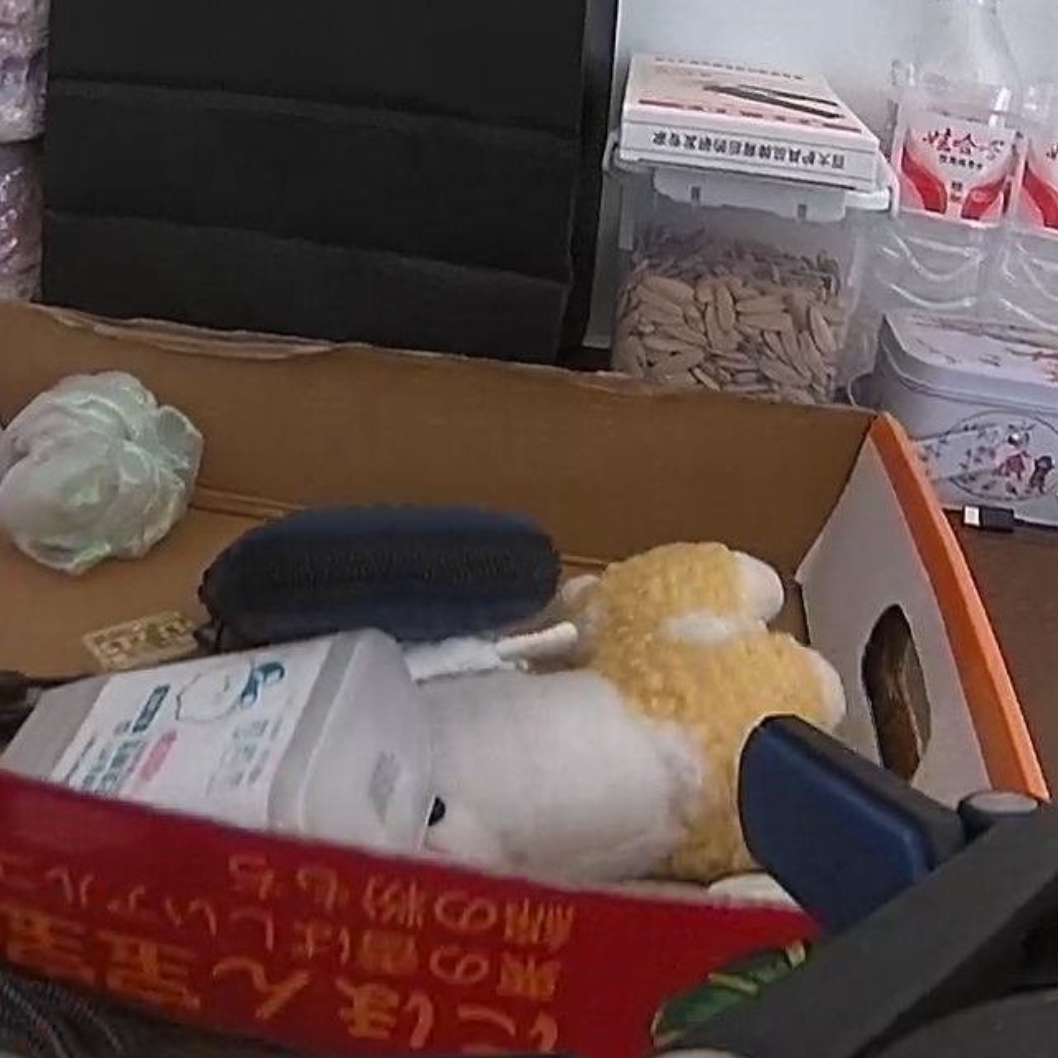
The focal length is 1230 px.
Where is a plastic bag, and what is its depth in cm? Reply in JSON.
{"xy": [99, 461], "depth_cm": 38.0}
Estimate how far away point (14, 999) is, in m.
0.219
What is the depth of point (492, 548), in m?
0.248
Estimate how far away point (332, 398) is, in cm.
41.1
